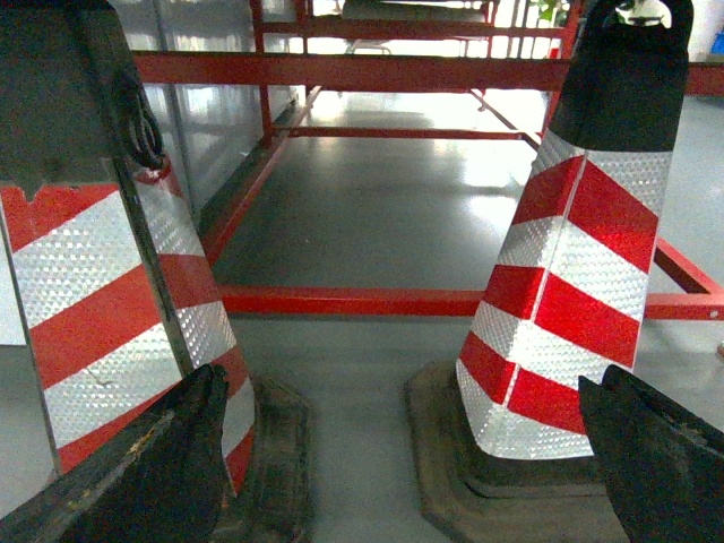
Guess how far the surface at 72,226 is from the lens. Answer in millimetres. 369 mm
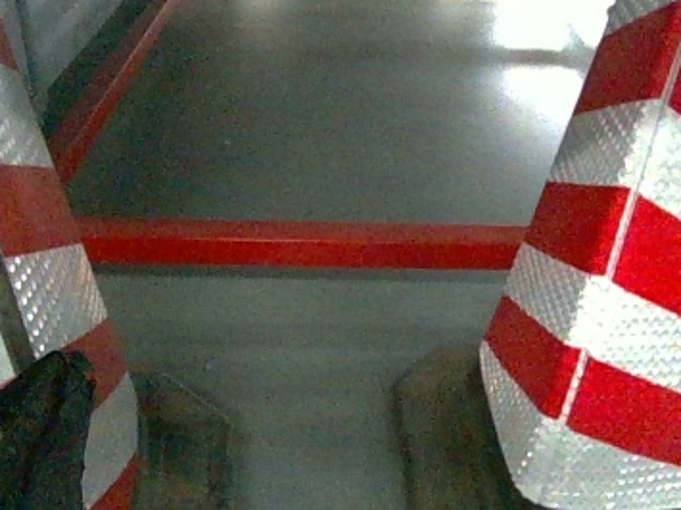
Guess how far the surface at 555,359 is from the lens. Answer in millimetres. 579 mm
